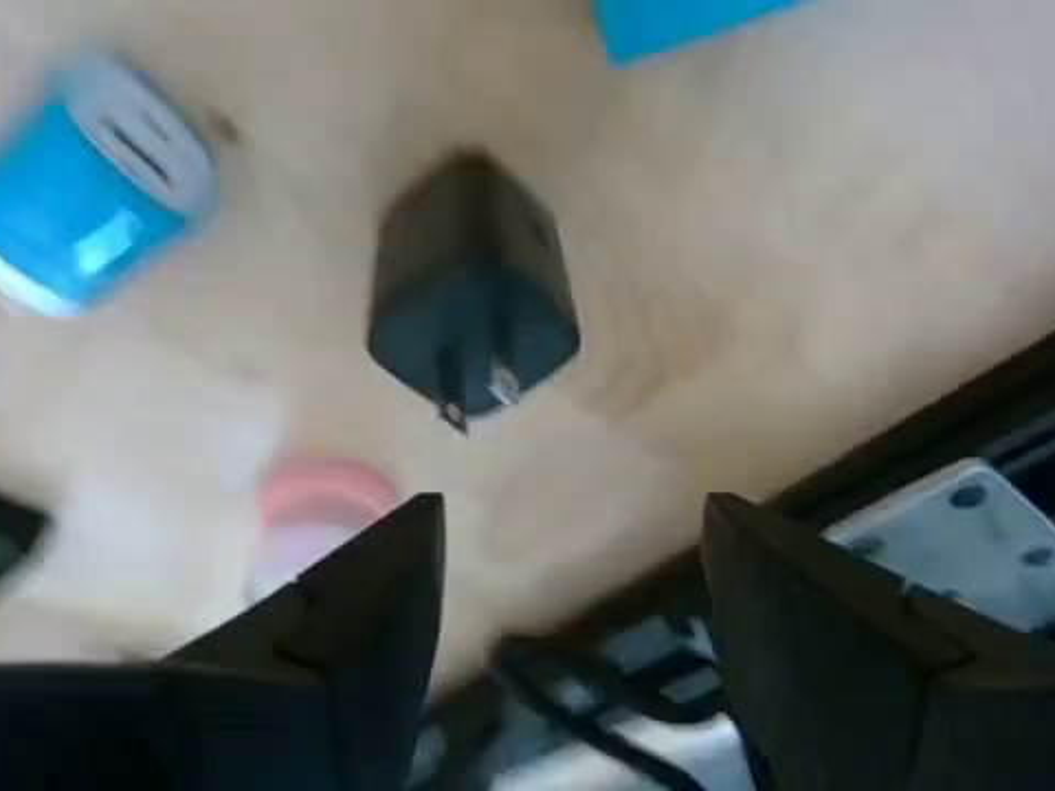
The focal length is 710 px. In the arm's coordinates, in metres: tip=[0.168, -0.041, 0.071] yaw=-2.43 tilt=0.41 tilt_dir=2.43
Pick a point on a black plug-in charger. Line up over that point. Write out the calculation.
Black plug-in charger: at (469, 286)
Spot straight below the gripper: (552, 368)
Error right in the image ≈ -0.015 m
Error up in the image ≈ 0.021 m
Image right, in the arm's axes = (cos(yaw), sin(yaw)) = (cos(-2.43), sin(-2.43)) = (-0.757, -0.653)
Image up, in the arm's axes = (-sin(yaw), cos(yaw)) = (0.653, -0.757)
Move = error right × image right + error up × image up = -0.015 × (-0.757, -0.653) + 0.021 × (0.653, -0.757) = (0.025, -0.006) m
Goal = tip + move = (0.168, -0.041) + (0.025, -0.006) = (0.193, -0.047) m
Distance to move = √(0.025² + (-0.006)²) = 0.026 m
Already lined up (within 0.02 m)? 0.026 ≥ 0.02, so no
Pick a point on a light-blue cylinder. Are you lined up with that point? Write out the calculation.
Light-blue cylinder: at (73, 187)
Spot straight below the gripper: (552, 368)
Error right in the image ≈ -0.078 m
Error up in the image ≈ 0.035 m
Image right, in the arm's axes = (cos(yaw), sin(yaw)) = (cos(-2.43), sin(-2.43)) = (-0.757, -0.653)
Image up, in the arm's axes = (-sin(yaw), cos(yaw)) = (0.653, -0.757)
Move = error right × image right + error up × image up = -0.078 × (-0.757, -0.653) + 0.035 × (0.653, -0.757) = (0.082, 0.024) m
Goal = tip + move = (0.168, -0.041) + (0.082, 0.024) = (0.250, -0.017) m
Distance to move = √(0.082² + 0.024²) = 0.085 m
Lined up (within 0.02 m)? 0.085 ≥ 0.02, so no
